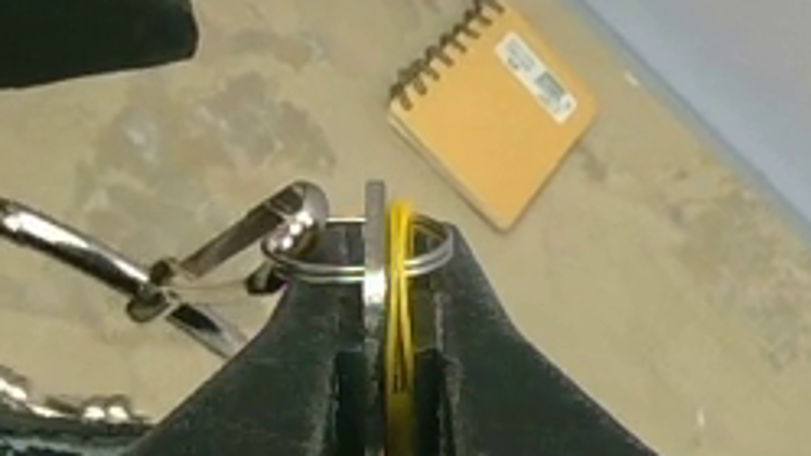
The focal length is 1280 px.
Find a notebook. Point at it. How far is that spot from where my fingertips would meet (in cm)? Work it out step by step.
Where the fingertips would meet: at (389, 248), depth ≈ 15.0 cm
Notebook: at (483, 102), depth ≈ 62.1 cm
Ahead = object depth − fingertip depth = 62.1 − 15.0 = 47.1 cm
Right of the fingertips ≈ 4.2 cm
Down from the fingertips ≈ -2.0 cm
Straight-line distance = √(ahead² + right² + down²) = √(47.1² + 4.2² + (-2.0)²) = 47.3 cm
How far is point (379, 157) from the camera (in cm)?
58.9
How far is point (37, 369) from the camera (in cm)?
46.8
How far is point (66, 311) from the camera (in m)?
0.48
